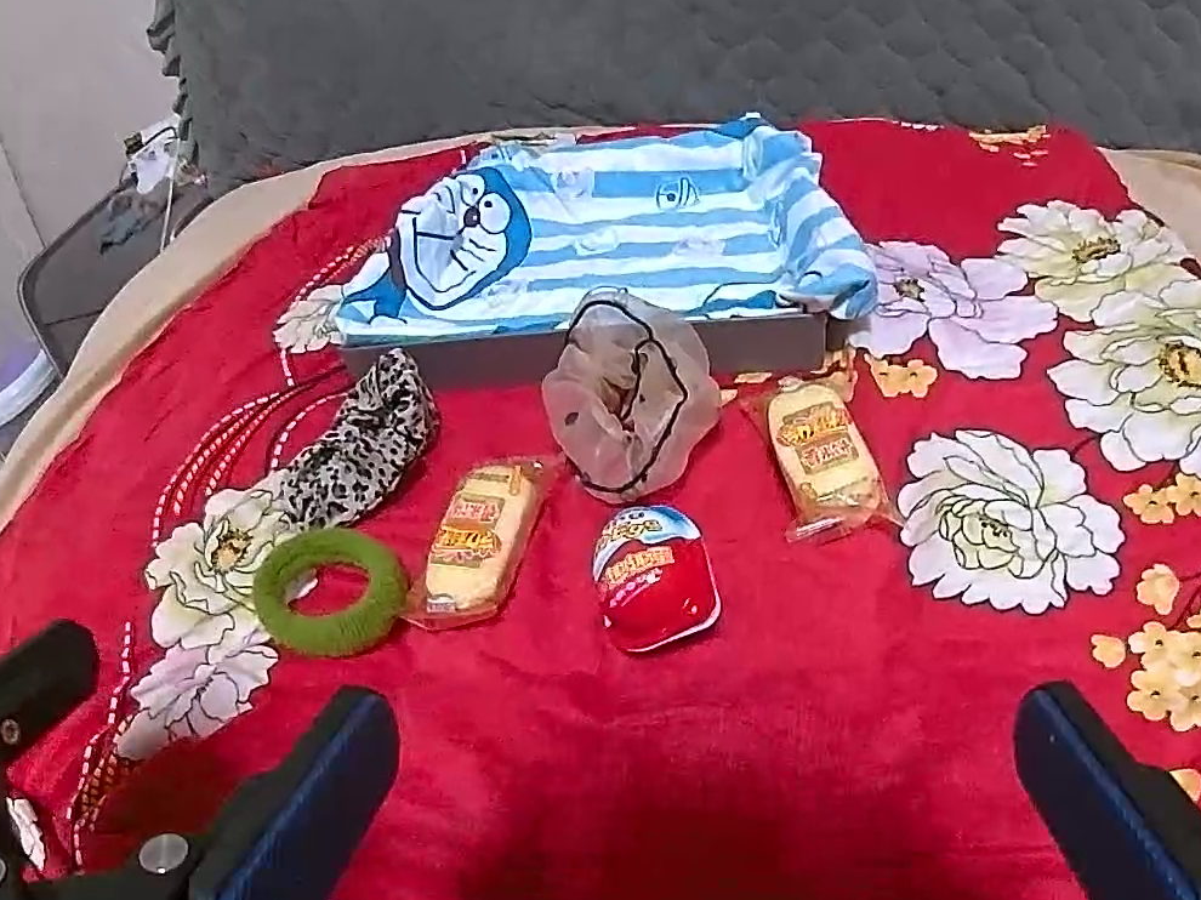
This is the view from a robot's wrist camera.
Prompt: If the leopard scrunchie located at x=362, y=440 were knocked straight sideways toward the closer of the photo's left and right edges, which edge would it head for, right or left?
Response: left

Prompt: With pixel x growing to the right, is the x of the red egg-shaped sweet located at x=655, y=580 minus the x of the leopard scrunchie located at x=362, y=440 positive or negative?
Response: positive

